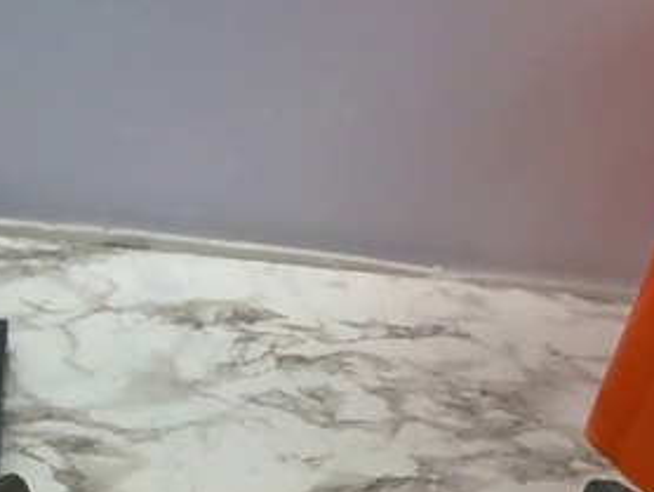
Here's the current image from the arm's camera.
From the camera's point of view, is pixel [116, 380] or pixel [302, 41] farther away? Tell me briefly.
That's pixel [302, 41].
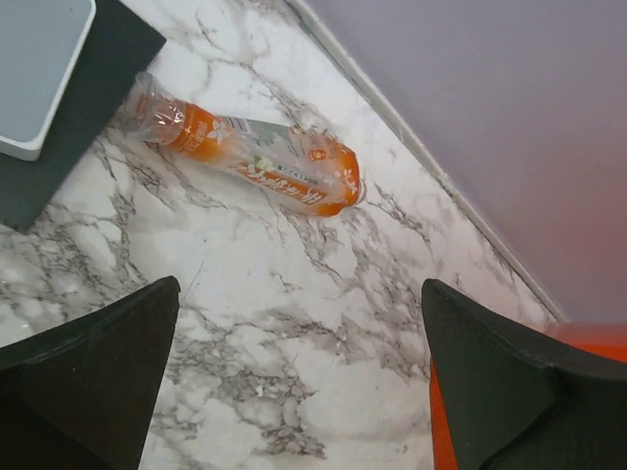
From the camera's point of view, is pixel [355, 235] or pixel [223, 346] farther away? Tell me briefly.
That's pixel [355, 235].
